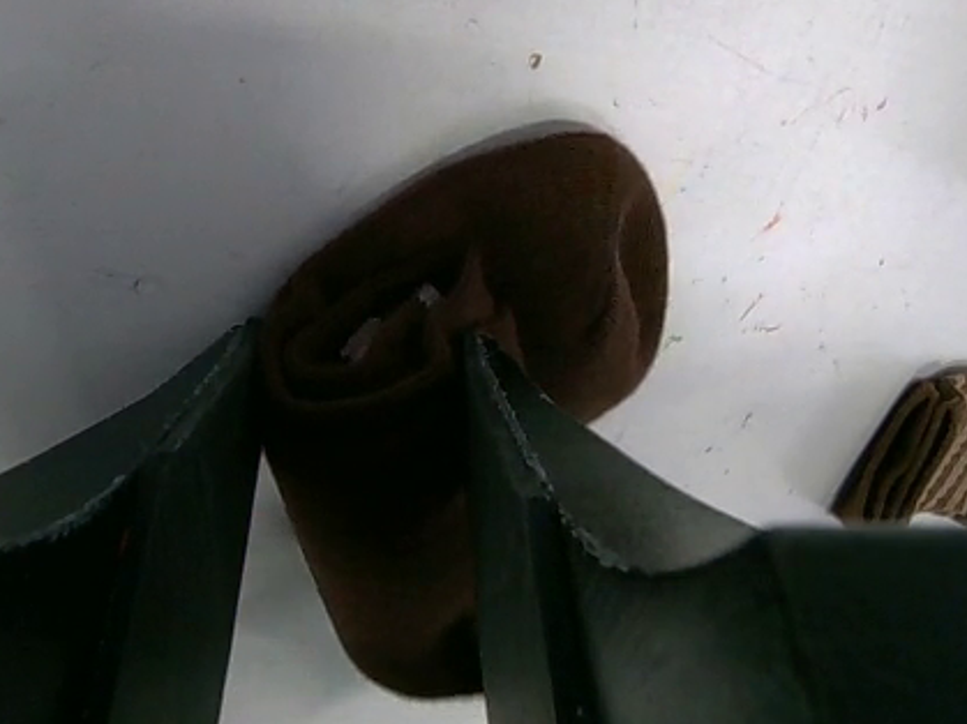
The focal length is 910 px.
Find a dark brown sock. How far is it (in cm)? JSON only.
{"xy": [529, 245], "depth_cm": 16.1}
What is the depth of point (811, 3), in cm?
19.1
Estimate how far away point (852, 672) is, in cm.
3.0
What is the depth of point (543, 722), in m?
0.068
